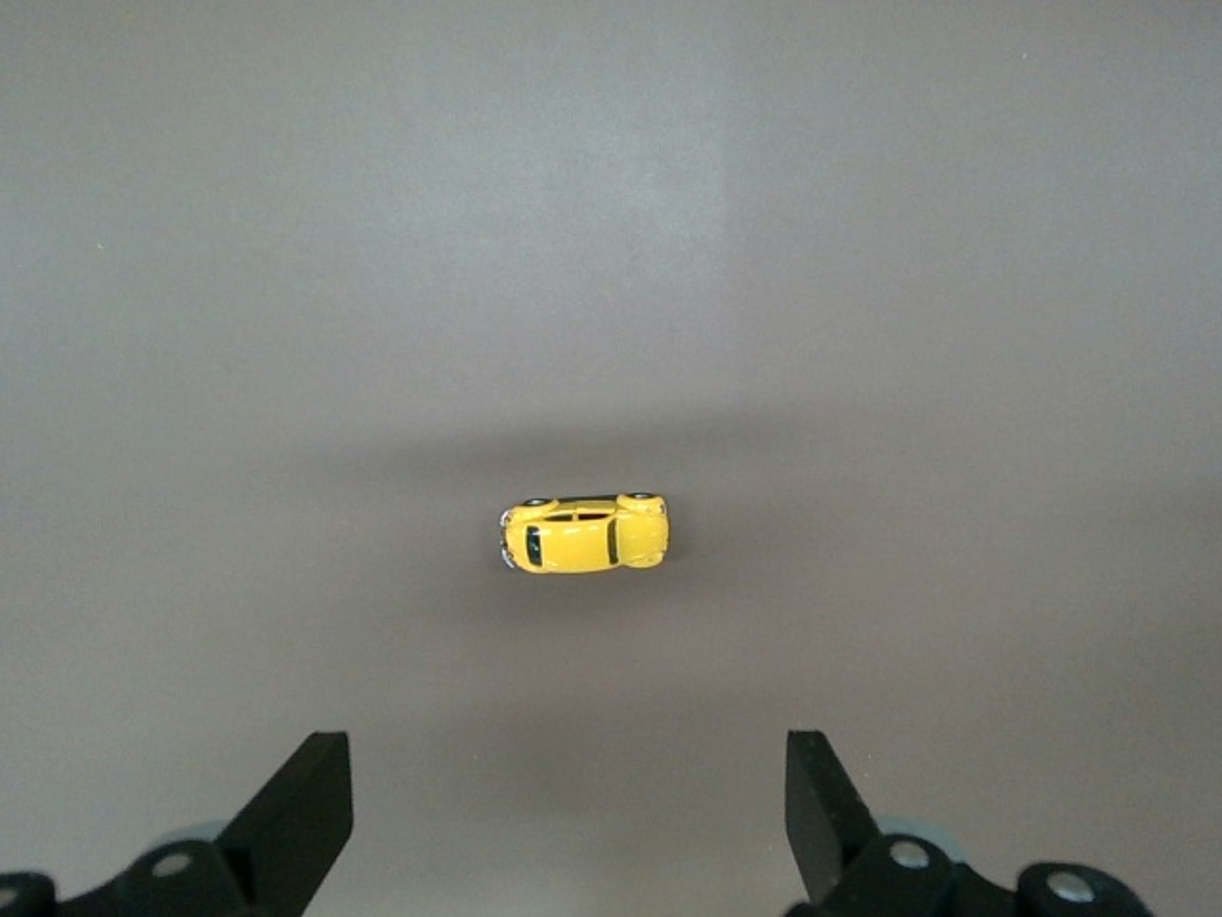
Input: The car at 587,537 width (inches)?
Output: about 1.8 inches
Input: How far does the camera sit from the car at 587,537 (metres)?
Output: about 0.462 metres
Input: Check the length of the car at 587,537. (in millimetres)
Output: about 109 millimetres
